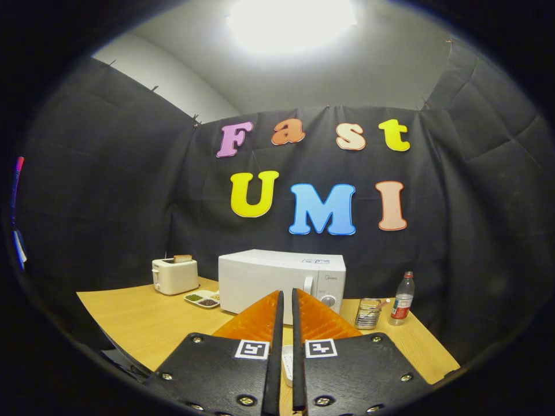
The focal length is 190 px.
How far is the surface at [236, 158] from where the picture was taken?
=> Depth: 1.206 metres.
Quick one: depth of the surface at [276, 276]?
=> Around 0.501 metres.
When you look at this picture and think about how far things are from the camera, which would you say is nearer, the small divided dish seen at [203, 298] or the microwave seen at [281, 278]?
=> That's the microwave.
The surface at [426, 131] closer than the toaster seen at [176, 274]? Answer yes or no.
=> no
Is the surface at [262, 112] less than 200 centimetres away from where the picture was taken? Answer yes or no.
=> yes
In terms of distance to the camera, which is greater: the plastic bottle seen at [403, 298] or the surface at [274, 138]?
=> The farther one is the surface at [274, 138].
